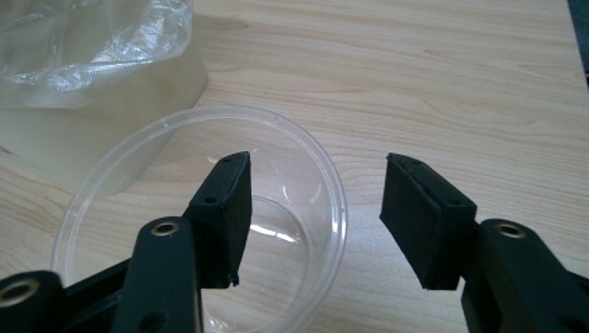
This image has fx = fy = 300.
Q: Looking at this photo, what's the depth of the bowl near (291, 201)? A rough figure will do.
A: It's roughly 20 centimetres from the lens.
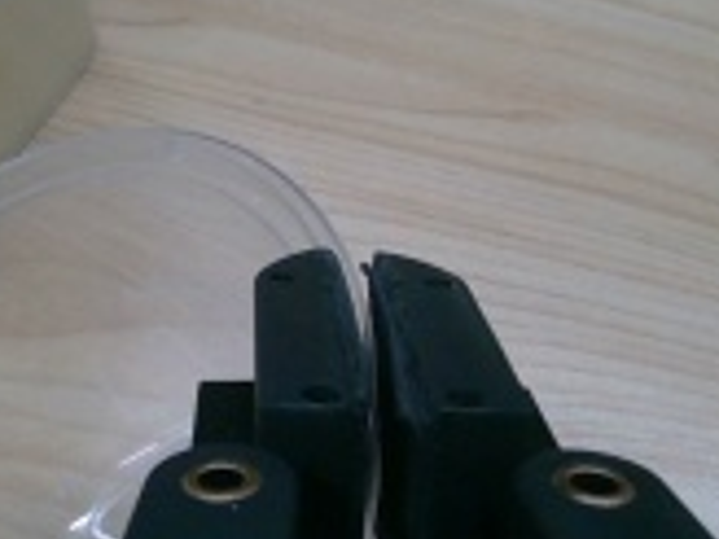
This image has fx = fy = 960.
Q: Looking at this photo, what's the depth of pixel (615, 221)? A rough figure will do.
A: It's roughly 25 centimetres from the lens.
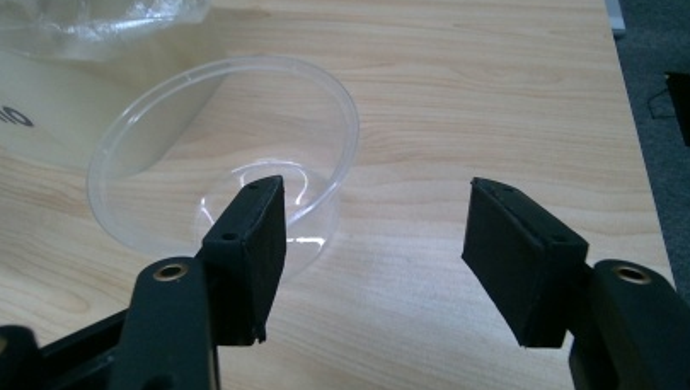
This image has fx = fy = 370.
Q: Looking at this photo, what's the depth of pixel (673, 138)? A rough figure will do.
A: It's roughly 104 centimetres from the lens.
